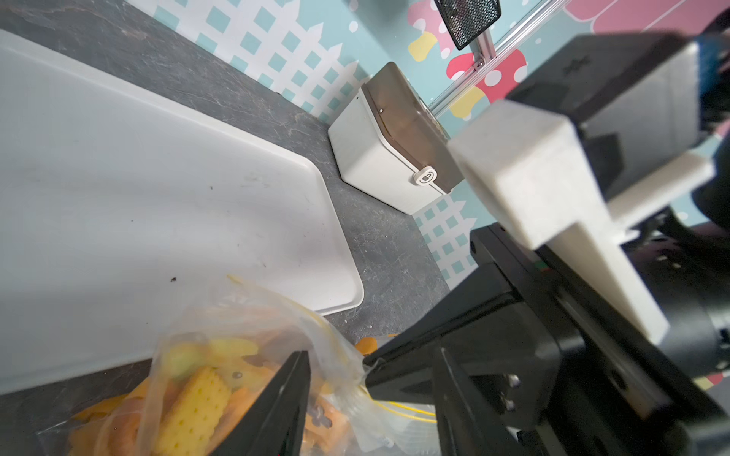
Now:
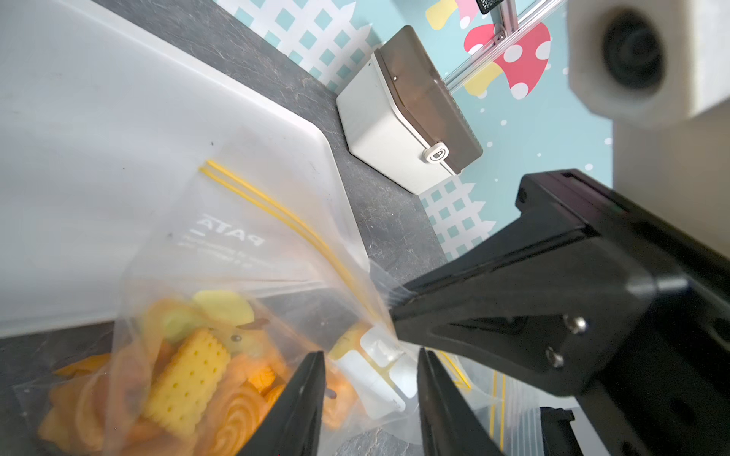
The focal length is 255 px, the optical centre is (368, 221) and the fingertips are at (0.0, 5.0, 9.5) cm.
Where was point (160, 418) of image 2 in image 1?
[168, 454]
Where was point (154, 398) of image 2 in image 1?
[163, 436]
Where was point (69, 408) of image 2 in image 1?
[87, 449]
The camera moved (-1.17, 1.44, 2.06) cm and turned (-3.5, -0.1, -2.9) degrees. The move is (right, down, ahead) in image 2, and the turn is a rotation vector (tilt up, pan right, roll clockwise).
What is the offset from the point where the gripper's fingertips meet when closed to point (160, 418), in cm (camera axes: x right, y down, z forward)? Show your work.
In image 1: (168, 454)
Lens distortion: small
Corrected for the turn = (168, 454) rotated by (3.5, 0.1, 2.9) degrees = (168, 417)
Parallax in x = 168 - 160 = 8 px, too small to triangulate
Depth: about 12.3 cm
Right of the camera: about -10.0 cm
Down from the camera: about 8.9 cm
Offset = (right, down, depth) - fingertips = (-10.0, 8.9, 12.3) - (0.0, 5.0, 9.5) = (-10.0, 3.9, 2.8) cm
Between the fingers? no
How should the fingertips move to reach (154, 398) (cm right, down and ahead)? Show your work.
In image 1: (163, 436)
Lens distortion: small
Corrected for the turn = (163, 436) rotated by (3.5, 0.1, 2.9) degrees = (163, 400)
Parallax in x = 163 - 154 = 9 px, too small to triangulate
Depth: about 12.6 cm
Right of the camera: about -10.6 cm
Down from the camera: about 8.2 cm
Offset = (right, down, depth) - fingertips = (-10.6, 8.2, 12.6) - (0.0, 5.0, 9.5) = (-10.6, 3.2, 3.1) cm
Between the fingers? no
